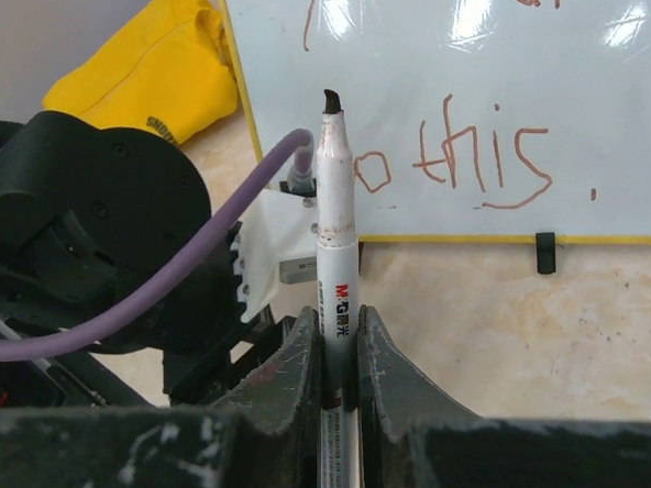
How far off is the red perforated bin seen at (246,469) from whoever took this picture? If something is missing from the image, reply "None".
None

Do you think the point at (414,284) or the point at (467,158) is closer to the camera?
Closer: the point at (467,158)

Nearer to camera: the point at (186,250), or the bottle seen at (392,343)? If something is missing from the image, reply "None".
None

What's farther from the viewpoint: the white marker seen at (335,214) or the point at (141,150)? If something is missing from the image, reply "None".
Probably the point at (141,150).

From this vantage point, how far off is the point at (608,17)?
That's 26.2 cm.

